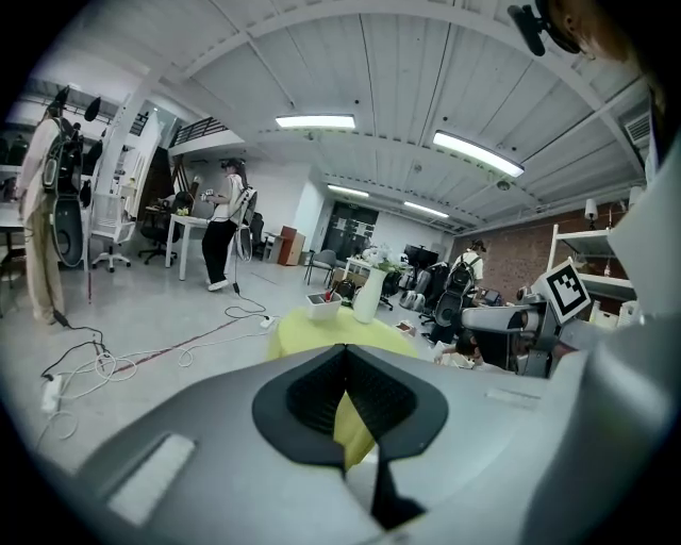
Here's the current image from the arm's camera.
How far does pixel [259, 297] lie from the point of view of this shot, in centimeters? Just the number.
190.8

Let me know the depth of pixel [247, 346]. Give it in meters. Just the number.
1.065

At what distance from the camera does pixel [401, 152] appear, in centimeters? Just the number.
217.0

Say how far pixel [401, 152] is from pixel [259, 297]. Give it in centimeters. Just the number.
303.4

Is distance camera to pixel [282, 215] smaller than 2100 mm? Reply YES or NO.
NO.

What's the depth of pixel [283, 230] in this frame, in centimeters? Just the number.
386.7

